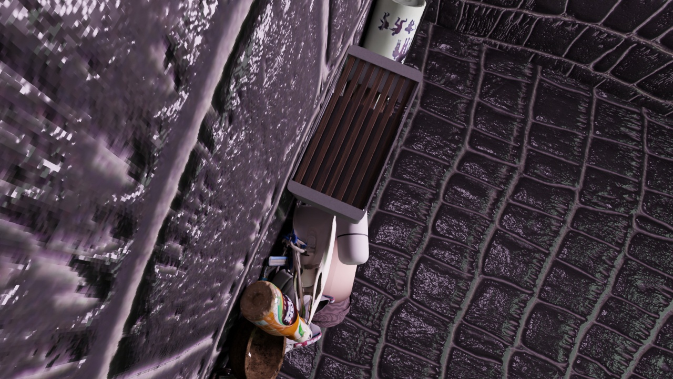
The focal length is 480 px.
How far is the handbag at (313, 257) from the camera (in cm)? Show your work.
Edge pixels: (318, 209), (305, 321)
Actual size ≈ 20.0 cm
Apparent size = √((318 - 305)² + (321 - 209)²) = 113 px
Distance = focal length · actual size / apparent size = 480 · 20.0 / 113 = 85.0 cm
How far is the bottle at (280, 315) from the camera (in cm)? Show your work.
Edge pixels: (246, 287), (306, 340)
Actual size ≈ 12.1 cm
Apparent size = √((306 - 246)² + (340 - 287)²) = 80 px
Distance = focal length · actual size / apparent size = 480 · 12.1 / 80 = 72.6 cm
